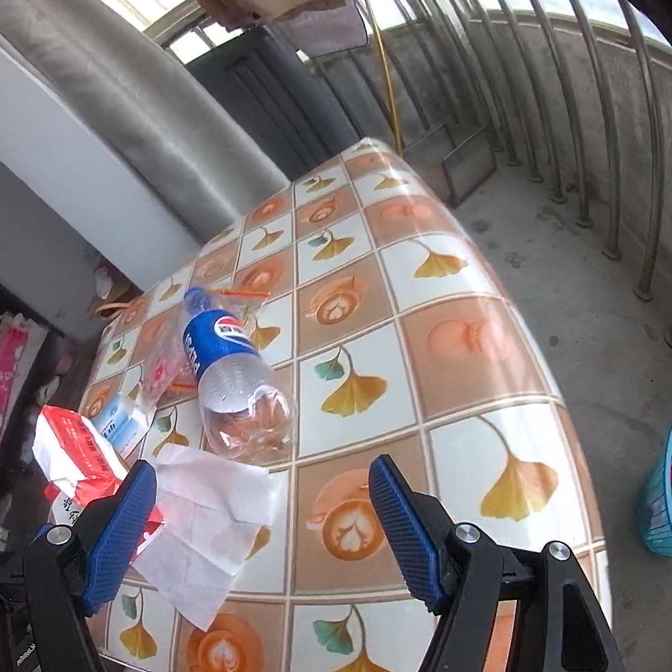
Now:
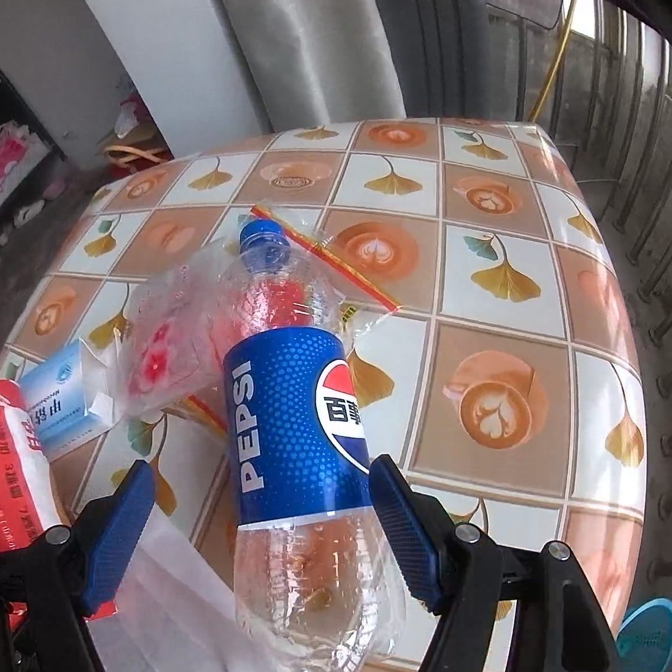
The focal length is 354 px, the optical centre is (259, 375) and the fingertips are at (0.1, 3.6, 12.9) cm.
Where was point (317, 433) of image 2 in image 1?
[217, 338]
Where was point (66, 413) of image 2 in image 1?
[118, 425]
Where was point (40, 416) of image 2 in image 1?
[104, 437]
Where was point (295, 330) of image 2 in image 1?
[205, 313]
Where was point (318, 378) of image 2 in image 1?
[214, 323]
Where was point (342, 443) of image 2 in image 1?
[230, 338]
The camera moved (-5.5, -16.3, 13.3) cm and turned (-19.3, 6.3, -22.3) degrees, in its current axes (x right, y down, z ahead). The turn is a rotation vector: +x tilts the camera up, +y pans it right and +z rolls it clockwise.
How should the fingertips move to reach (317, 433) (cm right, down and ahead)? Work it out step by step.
Same point in image 1: (217, 338)
Lens distortion: small
Corrected for the turn = (217, 338) rotated by (19.3, -6.3, 22.3) degrees = (215, 185)
Shift in y = 185 - 433 = -248 px
Pixels from centre = 185 - 375 = -190 px
Depth = (focal length * move down - pixels from centre * move ahead) / shift = (354 * (-16.3) - (-190) * 13.3) / (-248) = (-5770.2 - (-2527)) / (-248) = -3243.2 / (-248) = 13.1 cm
Right of the camera = (x - centre x) * depth / focal length = (317 - 259) * 13.1 / 354 = 2.1 cm
Down from the camera = (y - centre y) * depth / focal length = (433 - 375) * 13.1 / 354 = 2.1 cm
Offset = (right, down, depth) - fingertips = (2.1, 2.1, 13.1) - (0.1, 3.6, 12.9) = (2.0, -1.5, 0.2) cm
If I closed now, would that point be between the fingertips? maybe
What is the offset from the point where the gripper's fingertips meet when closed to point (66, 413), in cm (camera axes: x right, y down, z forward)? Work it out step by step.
Same point in image 1: (118, 425)
Lens distortion: noticeable, but triangulation still works here
Corrected for the turn = (118, 425) rotated by (19.3, -6.3, 22.3) degrees = (80, 235)
Shift in y = 235 - 413 = -178 px
Pixels from centre = 235 - 375 = -140 px
Depth = (focal length * move down - pixels from centre * move ahead) / shift = (354 * (-16.3) - (-140) * 13.3) / (-178) = (-5770.2 - (-1862)) / (-178) = -3908.2 / (-178) = 22.0 cm
Right of the camera ≈ -13.5 cm
Down from the camera ≈ 2.7 cm
Offset = (right, down, depth) - fingertips = (-13.5, 2.7, 22.0) - (0.1, 3.6, 12.9) = (-13.6, -0.9, 9.1) cm
If I closed now, would that point be between the fingertips? no
